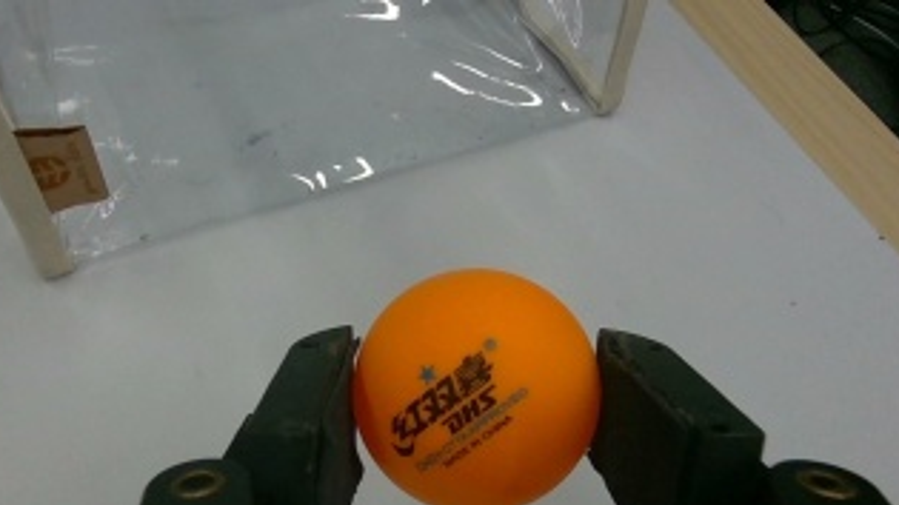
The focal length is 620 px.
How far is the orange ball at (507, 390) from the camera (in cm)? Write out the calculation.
Actual size ≈ 3.4 cm
Endpoints: (355, 390), (597, 390)
Apparent size = 597 − 355 = 242 px
Depth = focal length × actual size ÷ apparent size = 620 × 3.4 ÷ 242 = 8.7 cm
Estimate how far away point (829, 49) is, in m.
1.427
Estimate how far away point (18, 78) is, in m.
0.245
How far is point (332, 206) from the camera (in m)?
0.243
